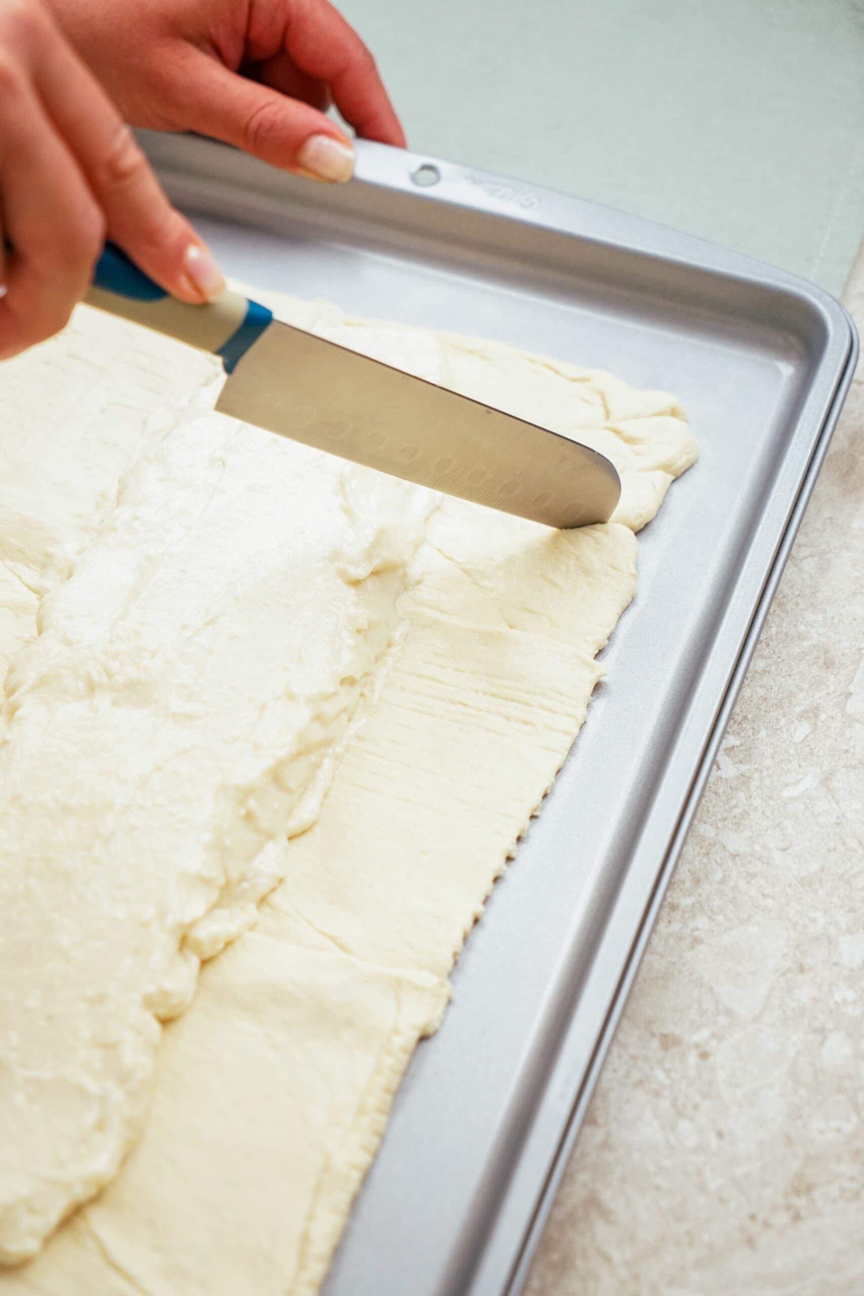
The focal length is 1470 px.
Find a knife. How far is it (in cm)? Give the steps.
Position in the image: (369, 407)
Edge pixels: (93, 287), (610, 512)
Apparent span = sqrt((610 - 93)^2 + (512 - 287)^2) = 564 px
True span: about 16.5 cm
Depth = focal length * true span / apparent span = 1470 * 16.5 / 564 = 43.0 cm
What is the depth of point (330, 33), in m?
0.552
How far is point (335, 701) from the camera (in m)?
0.436
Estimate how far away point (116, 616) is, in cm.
44.1
